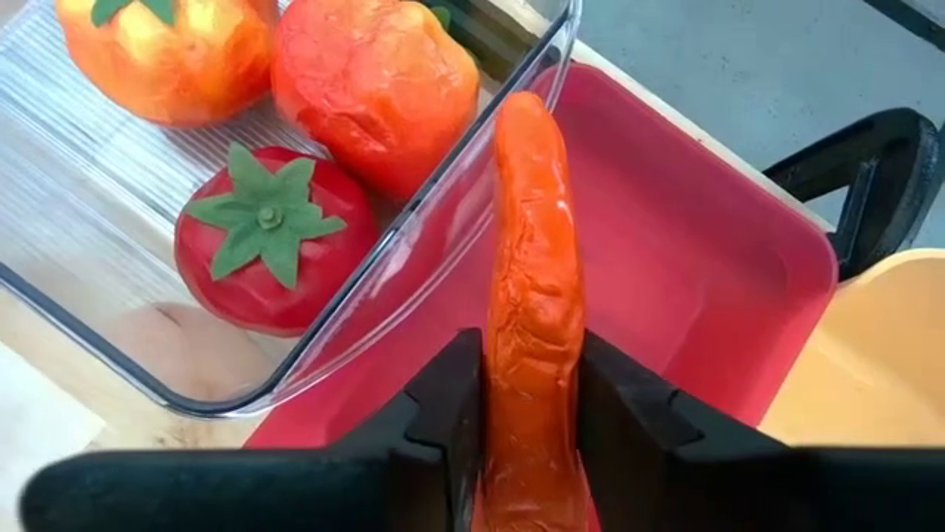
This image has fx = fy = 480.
To point straight at the orange pepper at 169,53, the robot's hand shifts in its camera picture up.
The lateral move that lines the hand up with the orange basket at 886,368 is 0.174 metres right.
For alignment with the orange pepper at 169,53, the direction of travel is left.
The Euclidean distance from the gripper fingertips to the tomato at 266,235 is 0.091 metres.
Moving straight along its axis, the tool tip reaches the level of the red pepper at 375,82 after 0.070 metres.
Aiming the tool tip at the red pepper at 375,82 without moving forward requires 0.043 metres left and 0.057 metres up.
Right now, the red basket at 694,281 is 0.147 metres from the gripper tips.
